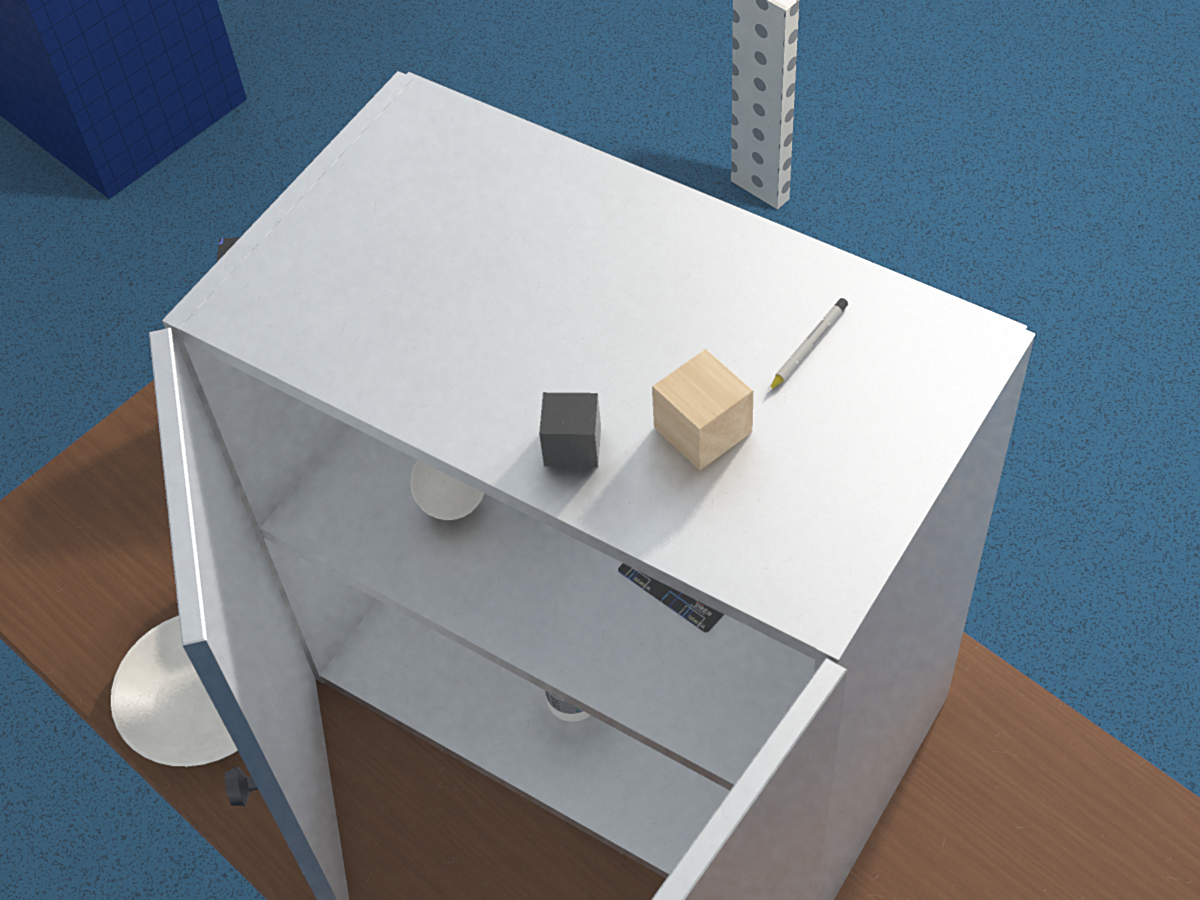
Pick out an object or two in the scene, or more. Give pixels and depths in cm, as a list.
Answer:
- cube (702, 409): 101.9 cm
- pen (809, 342): 108.8 cm

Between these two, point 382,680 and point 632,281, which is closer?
point 632,281

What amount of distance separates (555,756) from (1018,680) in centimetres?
40.8

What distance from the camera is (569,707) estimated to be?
1.471 m

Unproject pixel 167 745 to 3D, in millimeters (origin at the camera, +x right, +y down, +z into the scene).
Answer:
(-376, 257, 1508)

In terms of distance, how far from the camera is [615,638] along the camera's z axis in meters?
1.261

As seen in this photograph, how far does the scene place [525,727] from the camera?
58.78 inches

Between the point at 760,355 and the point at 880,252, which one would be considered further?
the point at 880,252

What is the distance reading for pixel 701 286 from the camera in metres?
1.128

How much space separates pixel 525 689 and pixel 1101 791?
49.4cm

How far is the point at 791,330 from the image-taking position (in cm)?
110.3

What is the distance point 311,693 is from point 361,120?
1.695 ft

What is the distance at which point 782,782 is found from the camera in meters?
0.962

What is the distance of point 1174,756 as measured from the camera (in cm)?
244.0

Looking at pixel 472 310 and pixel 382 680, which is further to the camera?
pixel 382 680

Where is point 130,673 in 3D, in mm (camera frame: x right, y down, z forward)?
(-417, 198, 1540)

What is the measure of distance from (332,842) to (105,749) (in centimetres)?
125.5

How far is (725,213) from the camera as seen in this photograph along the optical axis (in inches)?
45.77
